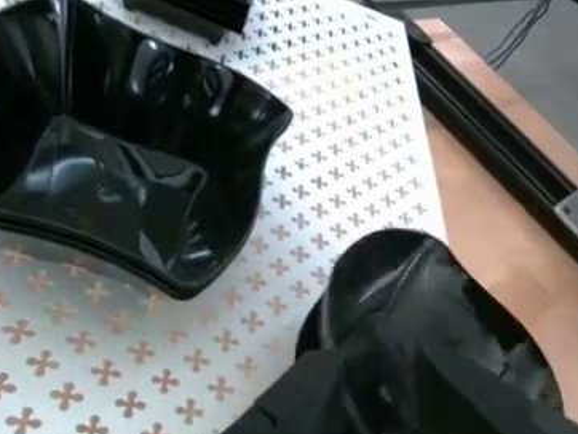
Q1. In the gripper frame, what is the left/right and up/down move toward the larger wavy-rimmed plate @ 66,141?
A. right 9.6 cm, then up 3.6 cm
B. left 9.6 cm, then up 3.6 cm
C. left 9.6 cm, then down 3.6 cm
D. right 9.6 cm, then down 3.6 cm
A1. B

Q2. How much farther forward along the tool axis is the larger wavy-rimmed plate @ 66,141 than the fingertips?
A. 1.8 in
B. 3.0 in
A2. B

